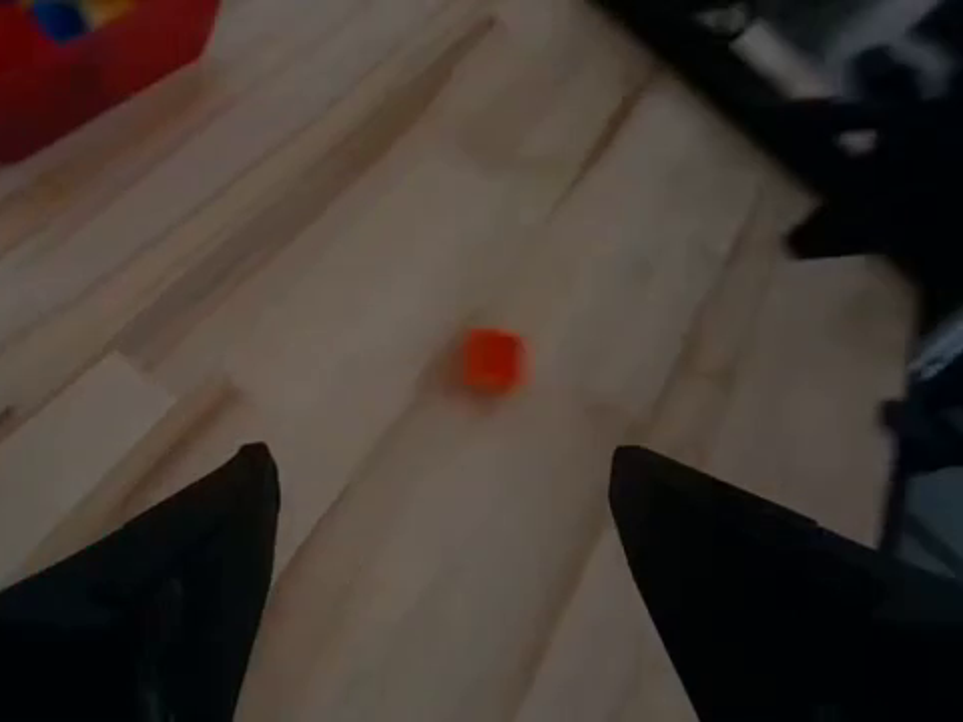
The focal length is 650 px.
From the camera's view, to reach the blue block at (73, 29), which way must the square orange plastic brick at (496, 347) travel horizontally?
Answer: left
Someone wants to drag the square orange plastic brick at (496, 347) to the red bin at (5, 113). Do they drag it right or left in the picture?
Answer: left
